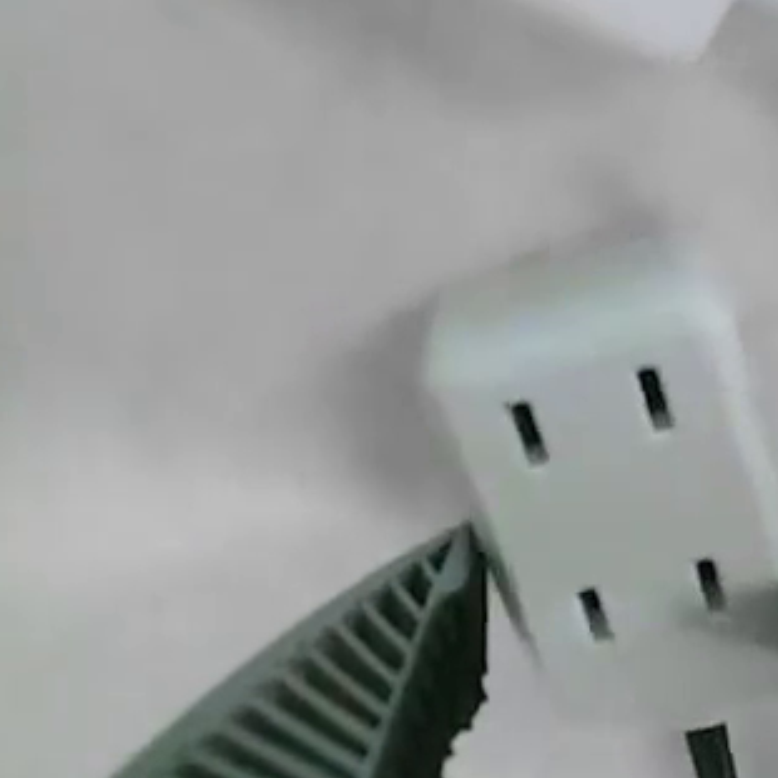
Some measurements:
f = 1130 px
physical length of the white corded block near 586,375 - 5.4 cm
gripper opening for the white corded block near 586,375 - 3.0 cm
